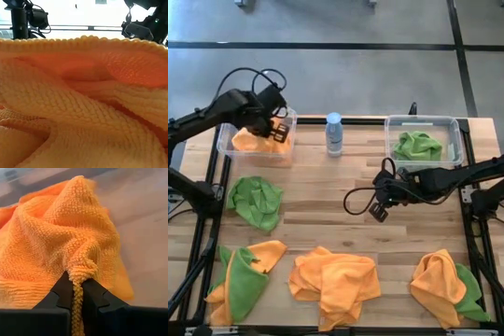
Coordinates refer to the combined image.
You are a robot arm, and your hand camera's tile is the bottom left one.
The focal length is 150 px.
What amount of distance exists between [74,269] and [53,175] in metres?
0.23

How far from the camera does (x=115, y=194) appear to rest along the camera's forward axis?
0.27 metres

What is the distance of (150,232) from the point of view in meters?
0.27

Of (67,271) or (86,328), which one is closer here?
(86,328)

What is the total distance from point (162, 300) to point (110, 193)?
199 millimetres

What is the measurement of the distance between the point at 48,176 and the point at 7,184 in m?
0.08

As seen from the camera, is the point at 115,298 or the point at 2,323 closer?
the point at 2,323

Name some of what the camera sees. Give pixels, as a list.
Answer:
- orange microfiber towel (50, 252)
- cloth (76, 307)

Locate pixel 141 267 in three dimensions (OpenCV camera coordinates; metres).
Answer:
(0.094, 0.026, 0.269)

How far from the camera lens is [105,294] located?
0.07 m

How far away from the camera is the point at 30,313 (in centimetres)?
3.3

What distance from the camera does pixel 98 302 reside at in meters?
0.06

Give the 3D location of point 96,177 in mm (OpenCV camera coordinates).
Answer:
(21, -127, 264)

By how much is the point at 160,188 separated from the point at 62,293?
0.877 feet

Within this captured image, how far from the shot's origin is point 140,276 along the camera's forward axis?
26.9 centimetres

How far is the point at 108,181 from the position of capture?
0.26 meters

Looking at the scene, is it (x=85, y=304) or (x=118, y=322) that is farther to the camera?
(x=85, y=304)

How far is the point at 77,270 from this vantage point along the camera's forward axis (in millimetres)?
91
